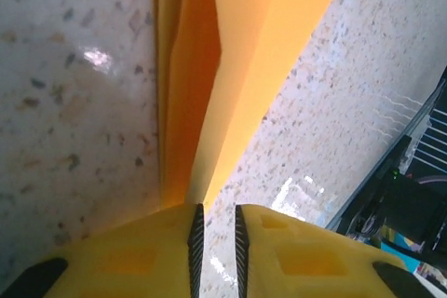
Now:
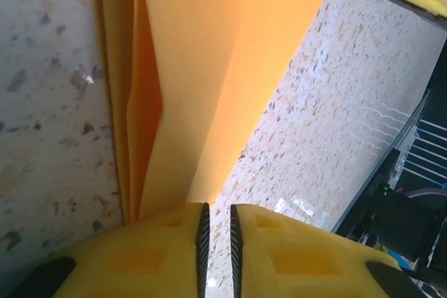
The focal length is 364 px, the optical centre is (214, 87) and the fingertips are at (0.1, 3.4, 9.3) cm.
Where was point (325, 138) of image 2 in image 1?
[340, 112]
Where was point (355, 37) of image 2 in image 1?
[374, 14]
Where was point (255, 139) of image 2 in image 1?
[277, 103]
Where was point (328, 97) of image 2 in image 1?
[345, 71]
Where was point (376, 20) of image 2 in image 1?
[396, 0]
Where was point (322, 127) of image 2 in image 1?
[338, 101]
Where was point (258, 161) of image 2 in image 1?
[278, 125]
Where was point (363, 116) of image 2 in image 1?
[377, 97]
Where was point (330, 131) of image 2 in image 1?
[345, 107]
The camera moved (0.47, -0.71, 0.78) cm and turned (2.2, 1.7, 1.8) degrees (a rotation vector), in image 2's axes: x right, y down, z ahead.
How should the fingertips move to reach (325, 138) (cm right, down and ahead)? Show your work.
In image 1: (340, 112)
Lens distortion: small
Without the rotation = (340, 112) rotated by (-2.2, -1.7, -1.8) degrees = (329, 122)
Parallax in y = 122 - 138 = -16 px
Pixels from centre = 122 - 87 = 35 px
Depth = (focal length · move down - pixels from centre · move ahead) / parallax = (364 · (-0.71) - 35 · 0.78) / (-16) = (-258.44 - 27.3) / (-16) = -285.74 / (-16) = 17.9 cm
Right of the camera = (x - centre x) · depth / focal length = (325 - 214) · 17.9 / 364 = 5.5 cm
Down from the camera = (y - centre y) · depth / focal length = (138 - 87) · 17.9 / 364 = 2.5 cm
From the fingertips = (right, down, depth) - fingertips = (5.5, 2.5, 17.9) - (0.1, 3.4, 9.3) = (5.4, -0.9, 8.6) cm
Between the fingers? no
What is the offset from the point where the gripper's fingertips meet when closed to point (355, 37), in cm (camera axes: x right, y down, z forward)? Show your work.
In image 1: (374, 14)
Lens distortion: small, but the parallax is too slight for a reliable depth
Depth ≈ 16.1 cm
Right of the camera = (x - centre x) · depth / focal length = (355 - 214) · 16.1 / 364 = 6.2 cm
Down from the camera = (y - centre y) · depth / focal length = (37 - 87) · 16.1 / 364 = -2.2 cm
From the fingertips = (right, down, depth) - fingertips = (6.2, -2.2, 16.1) - (0.1, 3.4, 9.3) = (6.1, -5.6, 6.8) cm
Between the fingers? no
